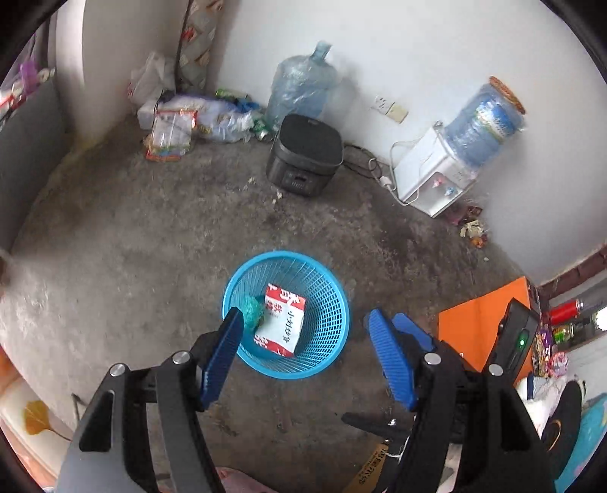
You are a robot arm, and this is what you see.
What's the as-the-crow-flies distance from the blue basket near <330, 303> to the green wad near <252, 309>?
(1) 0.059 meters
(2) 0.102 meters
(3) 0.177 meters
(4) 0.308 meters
(3)
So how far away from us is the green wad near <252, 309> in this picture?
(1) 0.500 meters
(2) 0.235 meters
(1)
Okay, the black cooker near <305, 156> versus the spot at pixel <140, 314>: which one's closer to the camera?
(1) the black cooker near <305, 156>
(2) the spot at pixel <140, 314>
(2)
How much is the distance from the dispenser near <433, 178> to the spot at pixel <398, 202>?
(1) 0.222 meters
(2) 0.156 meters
(1)
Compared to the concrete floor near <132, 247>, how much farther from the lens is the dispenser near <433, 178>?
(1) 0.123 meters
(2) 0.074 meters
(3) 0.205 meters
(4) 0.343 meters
(4)
